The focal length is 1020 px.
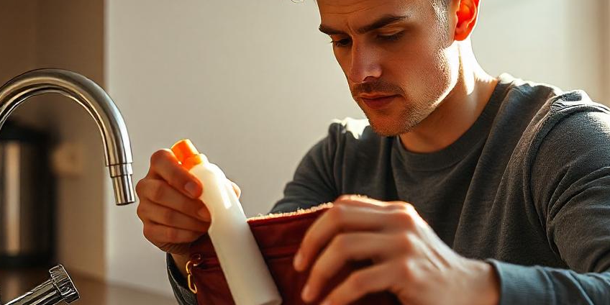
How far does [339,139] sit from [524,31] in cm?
101

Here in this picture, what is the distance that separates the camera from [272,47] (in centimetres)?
221

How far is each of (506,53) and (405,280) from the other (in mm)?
1785

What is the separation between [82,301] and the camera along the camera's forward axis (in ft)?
5.85

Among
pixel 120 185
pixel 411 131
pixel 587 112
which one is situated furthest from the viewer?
pixel 411 131

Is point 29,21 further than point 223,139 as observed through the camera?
Yes

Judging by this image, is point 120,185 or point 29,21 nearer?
point 120,185

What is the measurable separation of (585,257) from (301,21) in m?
1.33

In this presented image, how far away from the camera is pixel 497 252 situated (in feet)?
4.27

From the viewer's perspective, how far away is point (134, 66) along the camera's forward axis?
6.84 feet

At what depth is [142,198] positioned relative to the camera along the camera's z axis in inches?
40.7

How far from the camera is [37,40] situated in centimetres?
256

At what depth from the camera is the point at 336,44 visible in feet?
4.45

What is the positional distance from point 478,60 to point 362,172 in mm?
931

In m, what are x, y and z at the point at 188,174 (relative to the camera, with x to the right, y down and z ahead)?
(-0.11, 0.02, 0.96)

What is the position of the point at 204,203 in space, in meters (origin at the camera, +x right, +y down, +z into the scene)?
(-0.09, 0.05, 0.93)

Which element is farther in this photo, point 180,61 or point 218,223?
point 180,61

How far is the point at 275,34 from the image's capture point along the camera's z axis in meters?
2.21

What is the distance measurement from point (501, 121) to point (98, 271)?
41.6 inches

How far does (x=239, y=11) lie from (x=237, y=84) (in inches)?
6.1

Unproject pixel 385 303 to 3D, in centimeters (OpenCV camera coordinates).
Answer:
(7, 12, 82)

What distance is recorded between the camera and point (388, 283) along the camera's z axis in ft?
2.51

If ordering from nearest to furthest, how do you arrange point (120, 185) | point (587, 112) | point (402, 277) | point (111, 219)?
point (402, 277), point (120, 185), point (587, 112), point (111, 219)
